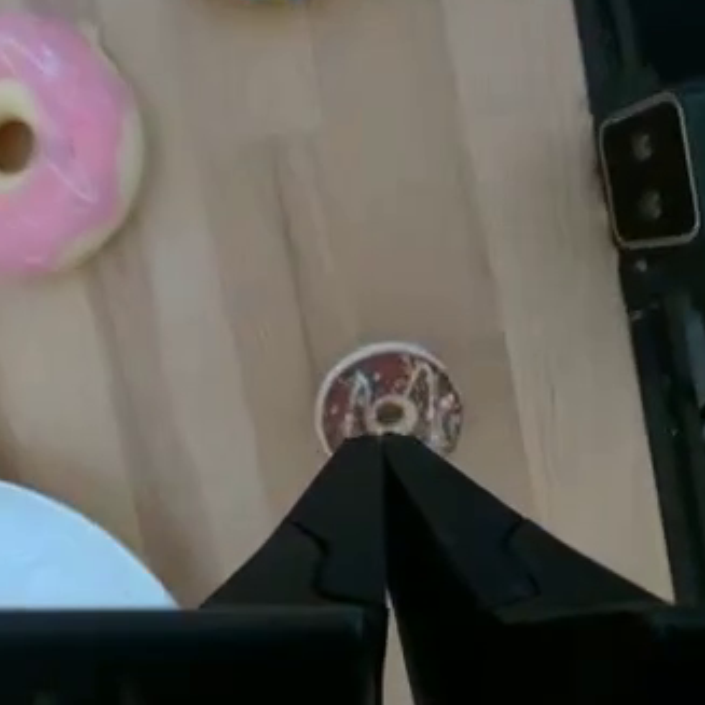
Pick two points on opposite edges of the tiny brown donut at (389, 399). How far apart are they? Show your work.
Real size ≈ 4.8 cm
Edges: (318, 395), (460, 401)
Apparent size = √((460 − 318)² + (401 − 395)²) = 142 px
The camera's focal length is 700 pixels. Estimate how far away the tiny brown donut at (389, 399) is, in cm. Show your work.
Depth = focal length × real size ÷ apparent size = 700 × 4.8 ÷ 142 = 23.7 cm
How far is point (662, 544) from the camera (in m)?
0.259
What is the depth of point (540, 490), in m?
0.257
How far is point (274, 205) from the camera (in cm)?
24.8
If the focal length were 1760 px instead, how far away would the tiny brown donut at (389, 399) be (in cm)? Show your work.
Depth = focal length × real size ÷ apparent size = 1760 × 4.8 ÷ 142 = 59.5 cm
